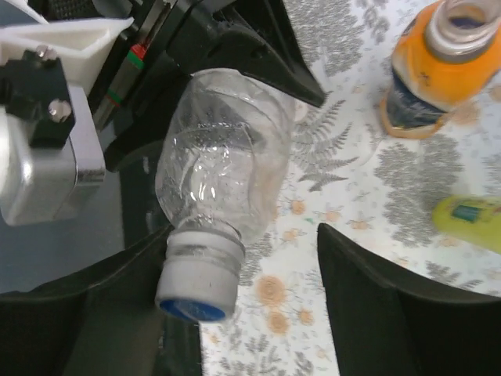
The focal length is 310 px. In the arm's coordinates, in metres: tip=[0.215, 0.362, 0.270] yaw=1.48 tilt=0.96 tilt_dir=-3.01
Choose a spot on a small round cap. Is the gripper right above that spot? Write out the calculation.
Small round cap: pixel (196, 294)
Spot straight below the gripper: (247, 230)
Offset right in the picture ~ -0.002 m
Offset up in the picture ~ -0.018 m
Picture right, in the arm's axes = (cos(yaw), sin(yaw)) = (cos(1.48), sin(1.48)) = (0.091, 0.996)
Picture up, in the arm's axes = (-sin(yaw), cos(yaw)) = (-0.996, 0.091)
Move = offset right * picture right + offset up * picture up = -0.002 * (0.091, 0.996) + (-0.018) * (-0.996, 0.091) = (0.018, -0.004) m
Goal = tip + move = (0.215, 0.362) + (0.018, -0.004) = (0.233, 0.358) m
Distance to move = sqrt(0.018**2 + (-0.004)**2) = 0.018 m
Lined up (within 0.02 m)? 0.018 < 0.02, so yes
